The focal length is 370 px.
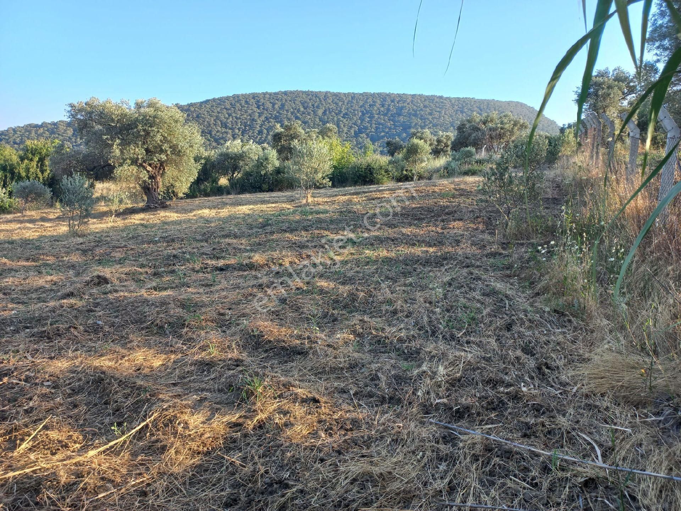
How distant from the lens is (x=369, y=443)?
1.96 m

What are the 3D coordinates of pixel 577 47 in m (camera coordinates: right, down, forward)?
(0.36, -0.32, 0.57)

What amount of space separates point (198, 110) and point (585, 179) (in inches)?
2018

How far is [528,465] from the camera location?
1.76 meters

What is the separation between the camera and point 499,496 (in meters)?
1.63

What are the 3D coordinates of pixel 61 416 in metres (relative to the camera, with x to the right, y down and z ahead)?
(-1.62, 0.93, 2.16)

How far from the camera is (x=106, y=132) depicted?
13.3 metres

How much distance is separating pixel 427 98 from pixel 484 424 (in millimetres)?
66209

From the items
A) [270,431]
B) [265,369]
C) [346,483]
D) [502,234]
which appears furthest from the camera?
[502,234]

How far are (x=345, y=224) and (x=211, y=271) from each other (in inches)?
146

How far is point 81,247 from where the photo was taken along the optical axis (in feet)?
24.2

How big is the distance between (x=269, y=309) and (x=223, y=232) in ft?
15.9

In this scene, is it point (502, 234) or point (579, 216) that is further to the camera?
point (502, 234)

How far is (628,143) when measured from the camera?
31.9ft

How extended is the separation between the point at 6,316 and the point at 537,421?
15.1 ft

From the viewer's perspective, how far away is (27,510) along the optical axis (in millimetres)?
1588

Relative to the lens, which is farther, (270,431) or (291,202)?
(291,202)

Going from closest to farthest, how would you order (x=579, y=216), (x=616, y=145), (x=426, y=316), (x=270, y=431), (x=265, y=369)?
(x=270, y=431)
(x=265, y=369)
(x=426, y=316)
(x=579, y=216)
(x=616, y=145)

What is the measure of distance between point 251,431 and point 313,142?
12.7 meters

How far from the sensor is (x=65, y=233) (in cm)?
928

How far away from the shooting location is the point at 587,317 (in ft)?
9.82

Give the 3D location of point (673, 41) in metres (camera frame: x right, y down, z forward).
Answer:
(5.44, -3.50, 6.08)

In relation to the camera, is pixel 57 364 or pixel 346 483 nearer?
pixel 346 483
